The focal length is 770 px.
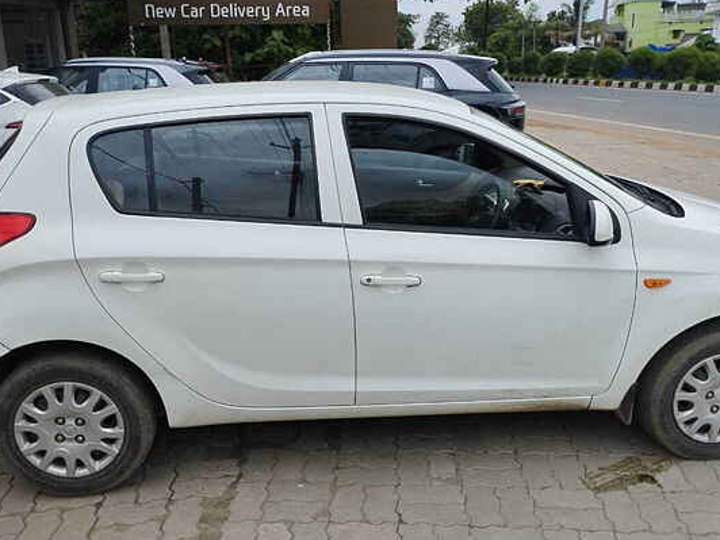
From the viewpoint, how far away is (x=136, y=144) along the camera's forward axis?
3.04m

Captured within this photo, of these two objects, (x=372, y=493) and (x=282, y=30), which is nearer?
(x=372, y=493)

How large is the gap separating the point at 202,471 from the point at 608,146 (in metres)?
11.4

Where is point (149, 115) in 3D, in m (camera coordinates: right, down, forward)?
(-0.83, -0.61, 3.05)

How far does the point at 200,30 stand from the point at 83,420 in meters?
19.5

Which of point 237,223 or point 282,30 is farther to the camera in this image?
point 282,30

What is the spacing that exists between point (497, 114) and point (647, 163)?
2969mm

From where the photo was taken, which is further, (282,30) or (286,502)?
(282,30)

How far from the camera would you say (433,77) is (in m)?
10.2

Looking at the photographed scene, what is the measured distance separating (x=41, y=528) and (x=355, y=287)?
1.53 m

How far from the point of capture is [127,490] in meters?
3.21

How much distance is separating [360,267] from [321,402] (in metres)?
0.60

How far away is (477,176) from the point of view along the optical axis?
3.25 metres

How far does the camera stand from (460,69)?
10.3 metres

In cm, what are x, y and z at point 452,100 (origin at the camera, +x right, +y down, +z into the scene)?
(41, -75, 346)

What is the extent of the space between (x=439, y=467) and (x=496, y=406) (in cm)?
38

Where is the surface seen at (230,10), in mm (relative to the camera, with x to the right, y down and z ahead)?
(-2858, -5740, 17179)

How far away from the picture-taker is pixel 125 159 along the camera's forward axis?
3027 mm

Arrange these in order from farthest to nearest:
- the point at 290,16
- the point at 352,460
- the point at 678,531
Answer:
the point at 290,16 → the point at 352,460 → the point at 678,531

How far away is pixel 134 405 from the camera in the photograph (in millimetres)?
3054

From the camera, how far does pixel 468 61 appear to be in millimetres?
10418

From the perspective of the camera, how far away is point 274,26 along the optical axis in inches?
801

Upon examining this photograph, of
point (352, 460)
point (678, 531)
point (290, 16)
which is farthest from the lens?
point (290, 16)
